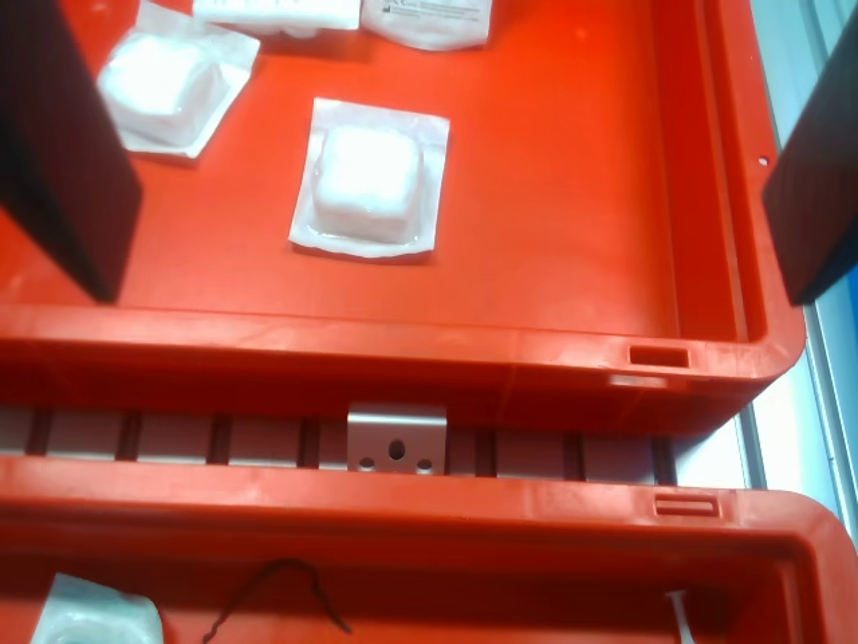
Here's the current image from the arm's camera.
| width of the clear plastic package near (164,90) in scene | 5.4cm |
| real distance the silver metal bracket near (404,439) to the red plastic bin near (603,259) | 14.9cm |
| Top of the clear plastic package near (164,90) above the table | 2.6cm |
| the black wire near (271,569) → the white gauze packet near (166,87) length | 24.0cm |
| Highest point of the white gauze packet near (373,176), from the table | 2.9cm |
